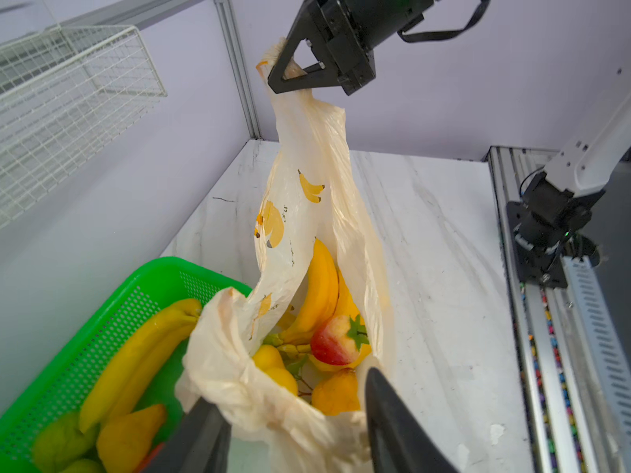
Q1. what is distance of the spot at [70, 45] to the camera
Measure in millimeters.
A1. approximately 367 millimeters

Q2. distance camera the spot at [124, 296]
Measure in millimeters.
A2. approximately 435 millimeters

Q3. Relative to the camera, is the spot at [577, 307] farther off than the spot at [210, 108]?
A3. no

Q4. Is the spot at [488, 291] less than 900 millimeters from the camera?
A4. yes

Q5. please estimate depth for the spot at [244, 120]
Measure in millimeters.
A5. approximately 869 millimeters

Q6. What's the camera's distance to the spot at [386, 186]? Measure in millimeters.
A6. approximately 693 millimeters

